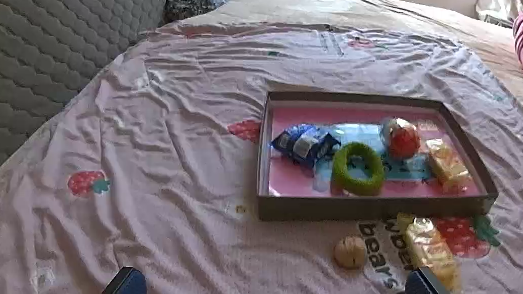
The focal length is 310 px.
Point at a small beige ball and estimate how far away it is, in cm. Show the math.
Pixel: (349, 251)
Edge pixels: (333, 253), (366, 253)
Span in pixels = 366 - 333 = 33 px
True span ~ 3.2 cm
Depth = focal length * true span / span in pixels = 310 * 3.2 / 33 = 30.1 cm
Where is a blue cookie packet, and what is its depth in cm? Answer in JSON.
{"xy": [304, 142], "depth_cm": 39.8}
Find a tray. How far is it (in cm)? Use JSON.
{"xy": [346, 114], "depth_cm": 49.1}
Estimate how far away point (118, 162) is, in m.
0.401
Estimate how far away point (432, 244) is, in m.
0.282
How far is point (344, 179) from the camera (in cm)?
35.9
